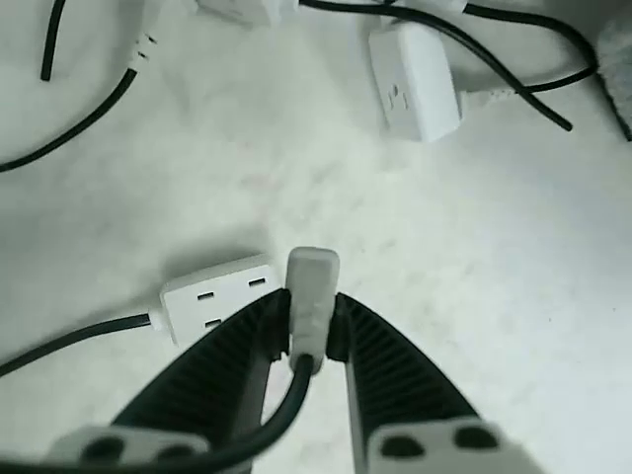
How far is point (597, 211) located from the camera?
0.798ft

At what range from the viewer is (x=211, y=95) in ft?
0.66

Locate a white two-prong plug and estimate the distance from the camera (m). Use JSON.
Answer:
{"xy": [312, 281], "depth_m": 0.119}

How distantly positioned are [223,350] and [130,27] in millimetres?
160

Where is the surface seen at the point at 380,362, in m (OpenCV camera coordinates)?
(0.013, 0.028, 0.101)

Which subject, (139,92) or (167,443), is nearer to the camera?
(167,443)

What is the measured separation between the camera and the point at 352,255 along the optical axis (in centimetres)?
21.7

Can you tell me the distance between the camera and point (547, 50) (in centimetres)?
23.3

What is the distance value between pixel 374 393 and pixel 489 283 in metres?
0.16

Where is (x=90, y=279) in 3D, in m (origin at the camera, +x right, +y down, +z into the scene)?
(-0.103, 0.019, 0.195)

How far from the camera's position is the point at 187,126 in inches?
7.85

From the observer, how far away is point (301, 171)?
0.21m

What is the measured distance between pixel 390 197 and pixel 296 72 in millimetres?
74

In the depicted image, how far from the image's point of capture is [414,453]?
7.4 centimetres

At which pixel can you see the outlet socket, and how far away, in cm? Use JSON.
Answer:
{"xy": [211, 301], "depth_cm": 19.6}

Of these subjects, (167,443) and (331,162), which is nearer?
(167,443)

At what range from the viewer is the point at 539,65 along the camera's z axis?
232 millimetres

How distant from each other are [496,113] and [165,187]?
0.17 m
